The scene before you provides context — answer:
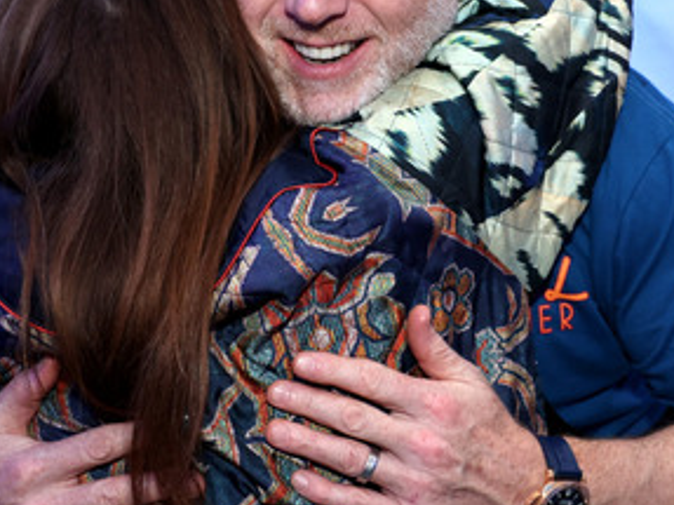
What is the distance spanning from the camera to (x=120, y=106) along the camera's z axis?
1.06 metres

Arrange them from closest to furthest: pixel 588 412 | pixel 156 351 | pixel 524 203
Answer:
pixel 156 351 → pixel 524 203 → pixel 588 412

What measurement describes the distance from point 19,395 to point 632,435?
0.73 meters

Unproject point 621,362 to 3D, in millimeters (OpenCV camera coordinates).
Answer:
(324, 125, 1481)

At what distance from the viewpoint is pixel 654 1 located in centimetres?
335

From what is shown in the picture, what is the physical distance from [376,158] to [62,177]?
0.26 meters

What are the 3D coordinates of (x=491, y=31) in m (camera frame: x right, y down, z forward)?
(0.15, -0.22, 1.29)

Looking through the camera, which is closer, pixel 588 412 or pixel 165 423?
pixel 165 423

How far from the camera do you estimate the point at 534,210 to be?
1251mm

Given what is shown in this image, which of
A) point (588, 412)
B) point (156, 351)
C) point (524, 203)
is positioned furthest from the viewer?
point (588, 412)

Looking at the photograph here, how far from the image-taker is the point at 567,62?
128cm

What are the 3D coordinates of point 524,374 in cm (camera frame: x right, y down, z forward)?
(17, 11, 121)

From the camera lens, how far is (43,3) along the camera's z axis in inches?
44.9

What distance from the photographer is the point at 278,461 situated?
1073 millimetres

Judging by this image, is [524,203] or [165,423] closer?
[165,423]

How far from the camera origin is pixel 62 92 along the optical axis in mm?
1107

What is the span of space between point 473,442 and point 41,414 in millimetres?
388

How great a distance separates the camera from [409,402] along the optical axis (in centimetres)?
111

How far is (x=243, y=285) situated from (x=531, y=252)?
0.35 meters

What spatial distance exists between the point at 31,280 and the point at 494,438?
43cm

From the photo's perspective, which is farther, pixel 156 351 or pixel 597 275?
pixel 597 275

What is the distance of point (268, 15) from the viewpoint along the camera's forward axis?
4.24ft

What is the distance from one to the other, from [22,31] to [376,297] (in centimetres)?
40
